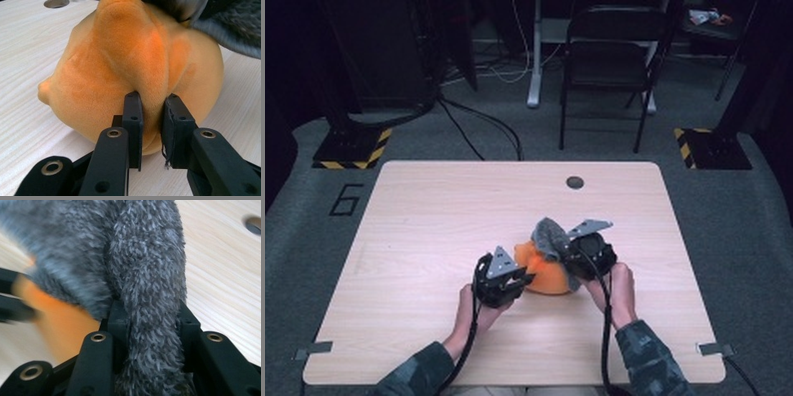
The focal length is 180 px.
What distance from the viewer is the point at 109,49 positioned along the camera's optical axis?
100 mm

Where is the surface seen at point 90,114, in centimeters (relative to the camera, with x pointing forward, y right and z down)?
(10.6, -2.4, 1.0)

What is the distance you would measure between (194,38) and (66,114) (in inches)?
3.76

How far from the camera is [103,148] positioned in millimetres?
63

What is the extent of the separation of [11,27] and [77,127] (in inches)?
10.80

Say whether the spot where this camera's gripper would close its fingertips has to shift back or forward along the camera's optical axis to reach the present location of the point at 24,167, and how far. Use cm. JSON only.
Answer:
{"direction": "forward", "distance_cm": 3.9}

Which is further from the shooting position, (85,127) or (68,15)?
(68,15)

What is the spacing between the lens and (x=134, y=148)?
7.9 centimetres

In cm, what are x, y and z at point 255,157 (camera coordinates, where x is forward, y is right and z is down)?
(15.7, 11.4, 5.4)

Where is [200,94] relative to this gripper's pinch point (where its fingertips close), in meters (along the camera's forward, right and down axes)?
(0.011, 0.036, -0.008)

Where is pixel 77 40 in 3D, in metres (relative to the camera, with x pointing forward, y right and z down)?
(0.108, -0.032, -0.035)

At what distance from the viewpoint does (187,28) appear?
0.371 ft

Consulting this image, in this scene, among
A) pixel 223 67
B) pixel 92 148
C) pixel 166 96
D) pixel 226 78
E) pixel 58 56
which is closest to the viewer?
pixel 166 96

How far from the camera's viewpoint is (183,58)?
0.121m

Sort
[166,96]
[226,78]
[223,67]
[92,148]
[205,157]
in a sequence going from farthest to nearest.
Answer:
[226,78]
[92,148]
[223,67]
[166,96]
[205,157]

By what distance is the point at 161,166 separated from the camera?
152mm

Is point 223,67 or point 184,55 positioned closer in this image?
point 184,55

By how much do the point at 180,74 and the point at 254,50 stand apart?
0.241 feet

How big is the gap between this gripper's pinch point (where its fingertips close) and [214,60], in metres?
0.059

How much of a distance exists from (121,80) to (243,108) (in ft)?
0.531

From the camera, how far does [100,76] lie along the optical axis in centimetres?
10.1

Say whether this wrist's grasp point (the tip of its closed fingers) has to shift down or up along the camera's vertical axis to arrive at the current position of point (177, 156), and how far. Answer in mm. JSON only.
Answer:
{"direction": "down", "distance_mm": 20}

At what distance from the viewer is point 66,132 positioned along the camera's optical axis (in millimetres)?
172

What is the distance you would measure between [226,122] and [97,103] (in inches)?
5.65

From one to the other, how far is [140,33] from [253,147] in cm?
15.5

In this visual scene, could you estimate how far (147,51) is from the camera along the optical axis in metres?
0.089

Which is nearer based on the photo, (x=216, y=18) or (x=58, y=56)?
(x=216, y=18)
